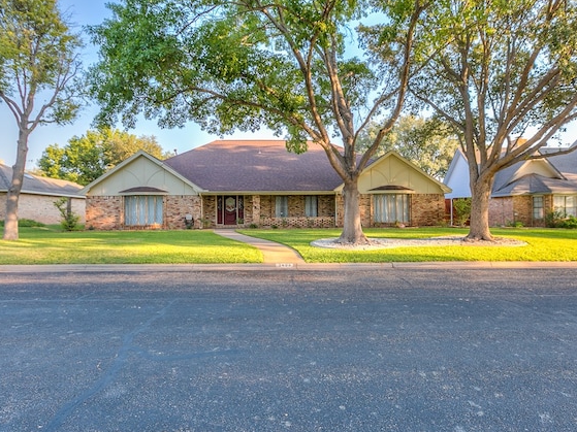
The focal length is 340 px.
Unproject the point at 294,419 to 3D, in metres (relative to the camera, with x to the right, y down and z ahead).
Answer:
(0.05, 1.56, 2.64)

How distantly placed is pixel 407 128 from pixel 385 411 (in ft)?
142

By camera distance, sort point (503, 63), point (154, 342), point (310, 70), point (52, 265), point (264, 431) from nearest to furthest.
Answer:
1. point (264, 431)
2. point (154, 342)
3. point (52, 265)
4. point (310, 70)
5. point (503, 63)

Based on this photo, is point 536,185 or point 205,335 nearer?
point 205,335

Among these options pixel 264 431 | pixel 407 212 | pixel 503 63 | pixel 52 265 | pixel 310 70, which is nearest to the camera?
pixel 264 431

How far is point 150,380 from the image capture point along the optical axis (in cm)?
324

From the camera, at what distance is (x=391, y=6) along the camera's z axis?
1005 cm

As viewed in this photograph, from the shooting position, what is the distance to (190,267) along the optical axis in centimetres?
924

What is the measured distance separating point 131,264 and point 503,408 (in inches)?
357

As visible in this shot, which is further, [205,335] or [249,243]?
[249,243]

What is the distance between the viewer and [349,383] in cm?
320

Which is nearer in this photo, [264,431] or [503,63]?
[264,431]

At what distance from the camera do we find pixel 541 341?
4.15 m

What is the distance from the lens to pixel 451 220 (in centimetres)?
2499

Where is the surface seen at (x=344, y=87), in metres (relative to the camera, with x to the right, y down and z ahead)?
(2.48, -5.74, 15.27)

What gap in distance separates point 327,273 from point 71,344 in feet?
18.5

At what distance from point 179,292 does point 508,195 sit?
952 inches

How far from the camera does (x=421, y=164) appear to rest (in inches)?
1596

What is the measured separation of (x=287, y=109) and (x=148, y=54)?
4713mm

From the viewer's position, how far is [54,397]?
2950mm

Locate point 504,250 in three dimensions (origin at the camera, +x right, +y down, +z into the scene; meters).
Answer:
(7.10, 1.12, 11.34)

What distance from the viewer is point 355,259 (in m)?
9.87

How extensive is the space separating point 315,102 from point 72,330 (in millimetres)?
11327
